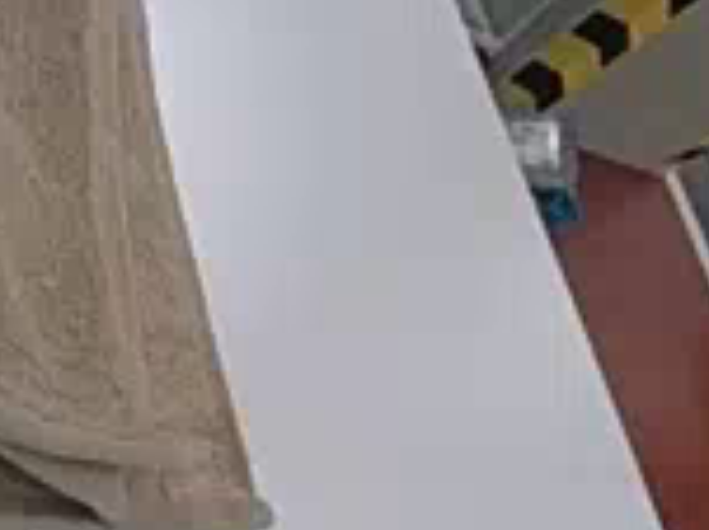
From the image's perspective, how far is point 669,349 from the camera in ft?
8.57

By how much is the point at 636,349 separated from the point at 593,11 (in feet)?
2.63

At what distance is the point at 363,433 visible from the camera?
37.9 cm

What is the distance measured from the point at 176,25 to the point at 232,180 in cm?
7.2

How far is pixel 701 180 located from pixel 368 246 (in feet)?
10.60

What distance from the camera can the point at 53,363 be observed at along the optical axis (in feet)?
0.89

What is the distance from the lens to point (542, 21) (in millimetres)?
2487

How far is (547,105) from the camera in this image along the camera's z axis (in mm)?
2541

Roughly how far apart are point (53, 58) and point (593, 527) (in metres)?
0.30

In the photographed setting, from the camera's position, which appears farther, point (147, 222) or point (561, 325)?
point (561, 325)

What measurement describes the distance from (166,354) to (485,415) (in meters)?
0.17

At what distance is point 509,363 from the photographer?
469mm

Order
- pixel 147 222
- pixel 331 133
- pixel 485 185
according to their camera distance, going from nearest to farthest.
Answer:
1. pixel 147 222
2. pixel 331 133
3. pixel 485 185

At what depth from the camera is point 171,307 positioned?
322mm

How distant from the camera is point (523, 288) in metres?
0.51

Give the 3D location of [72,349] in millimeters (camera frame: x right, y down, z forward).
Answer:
(-78, 24, 282)

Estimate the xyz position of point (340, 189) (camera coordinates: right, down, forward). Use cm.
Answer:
(-0.6, -3.2, 44.6)

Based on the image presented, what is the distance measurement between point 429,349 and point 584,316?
2032 mm

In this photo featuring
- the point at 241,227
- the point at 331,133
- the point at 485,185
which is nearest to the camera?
the point at 241,227

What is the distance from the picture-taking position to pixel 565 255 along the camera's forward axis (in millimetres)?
2492

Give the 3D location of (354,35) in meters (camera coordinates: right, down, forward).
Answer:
(0.000, -0.113, 0.519)

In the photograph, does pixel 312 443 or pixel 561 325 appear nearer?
pixel 312 443
